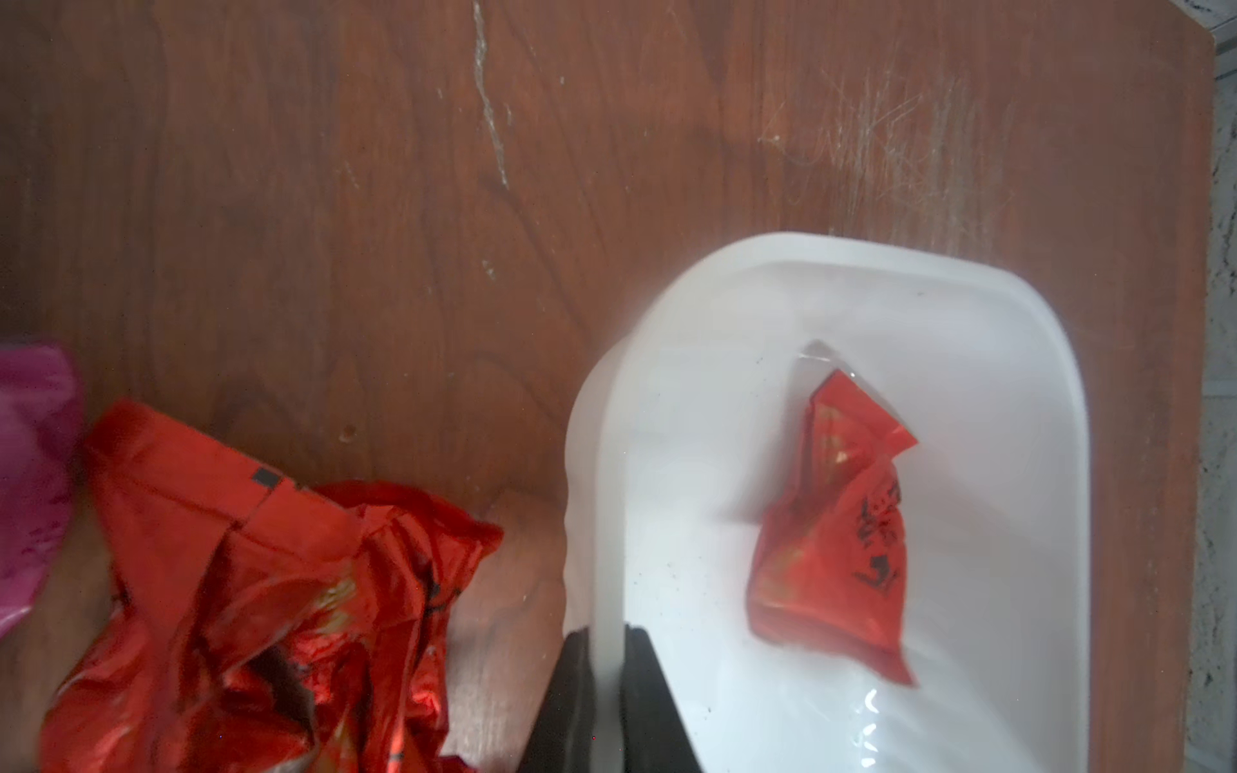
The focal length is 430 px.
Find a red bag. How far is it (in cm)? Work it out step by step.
Position in the image: (826, 583)
Edges: (763, 526), (903, 527)
Size in pixels = √((903 - 763)² + (527 - 526)²) = 140 px
Real size ≈ 5.3 cm
Distance from the camera = focal length · real size / size in pixels = 430 · 5.3 / 140 = 16.3 cm
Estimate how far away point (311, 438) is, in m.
0.123
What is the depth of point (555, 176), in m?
0.146
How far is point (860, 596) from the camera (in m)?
0.161
